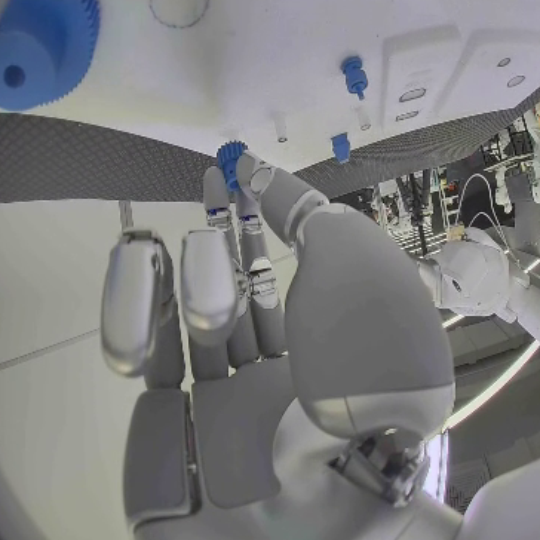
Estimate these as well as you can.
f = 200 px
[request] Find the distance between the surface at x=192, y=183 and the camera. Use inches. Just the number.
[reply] 10
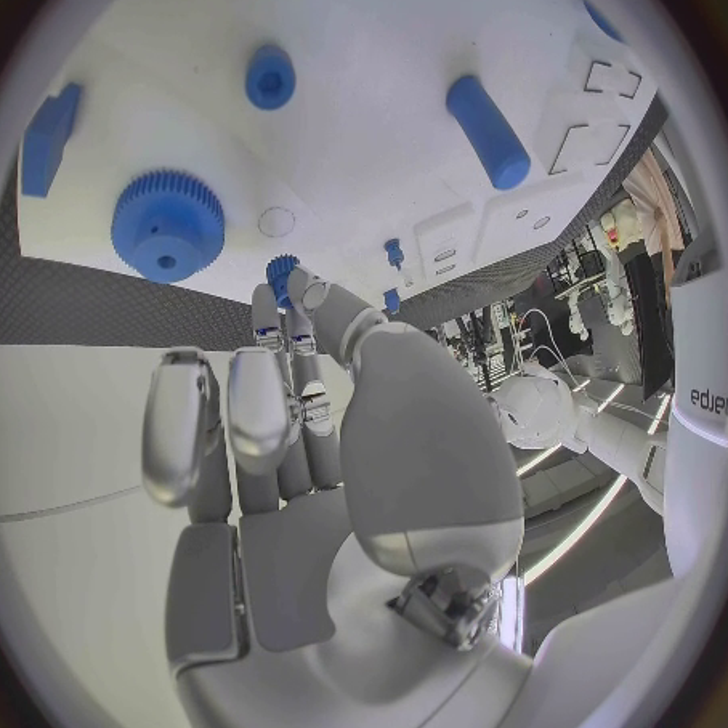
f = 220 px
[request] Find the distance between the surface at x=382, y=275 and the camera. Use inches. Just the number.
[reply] 9
